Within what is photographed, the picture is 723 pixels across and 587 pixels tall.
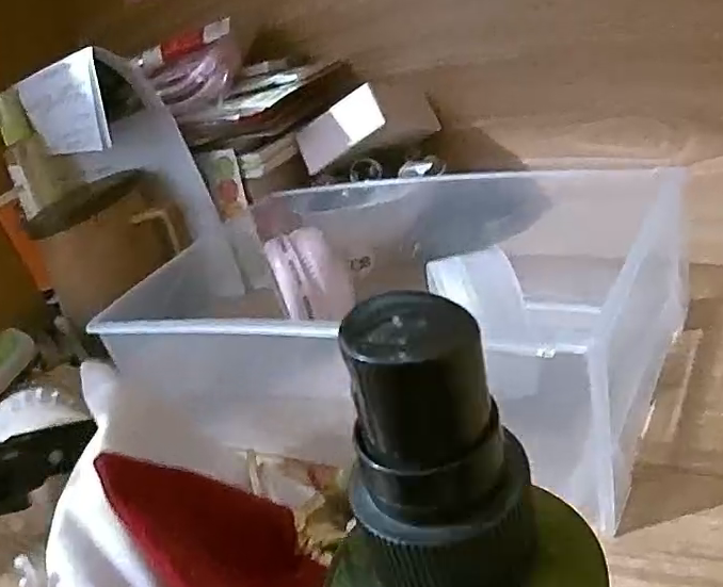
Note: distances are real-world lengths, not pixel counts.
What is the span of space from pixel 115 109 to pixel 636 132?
35.7 centimetres

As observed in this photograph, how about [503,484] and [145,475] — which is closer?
[503,484]

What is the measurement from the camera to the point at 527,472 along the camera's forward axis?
0.243 ft

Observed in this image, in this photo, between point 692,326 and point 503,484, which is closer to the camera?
point 503,484

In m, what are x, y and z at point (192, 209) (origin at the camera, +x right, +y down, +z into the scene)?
(-0.123, -0.065, 0.470)

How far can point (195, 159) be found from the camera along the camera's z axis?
460 mm

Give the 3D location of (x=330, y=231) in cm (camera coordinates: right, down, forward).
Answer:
(-2.0, -3.9, 41.0)

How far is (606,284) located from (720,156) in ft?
0.48

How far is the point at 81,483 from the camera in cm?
18.2

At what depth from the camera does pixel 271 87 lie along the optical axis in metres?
0.45

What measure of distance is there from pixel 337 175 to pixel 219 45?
0.444ft

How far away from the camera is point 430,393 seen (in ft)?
0.21

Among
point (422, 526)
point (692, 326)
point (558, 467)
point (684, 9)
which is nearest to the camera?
point (422, 526)

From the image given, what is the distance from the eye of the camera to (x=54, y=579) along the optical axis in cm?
17.4

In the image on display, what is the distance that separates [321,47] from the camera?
19.53 inches

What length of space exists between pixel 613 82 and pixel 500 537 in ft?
1.32

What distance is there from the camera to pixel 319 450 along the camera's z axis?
0.908 feet
